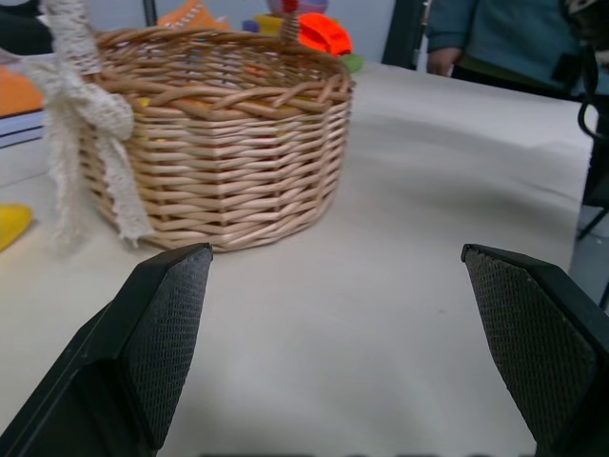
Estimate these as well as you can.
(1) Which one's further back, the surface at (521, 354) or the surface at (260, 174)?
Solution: The surface at (260, 174).
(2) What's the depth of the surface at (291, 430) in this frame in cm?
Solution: 15.1 centimeters.
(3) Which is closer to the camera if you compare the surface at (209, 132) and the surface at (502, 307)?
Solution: The surface at (502, 307).
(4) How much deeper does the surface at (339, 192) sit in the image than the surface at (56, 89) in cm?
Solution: 13.3 centimeters.
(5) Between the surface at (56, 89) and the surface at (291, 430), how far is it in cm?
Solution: 19.7 centimeters.
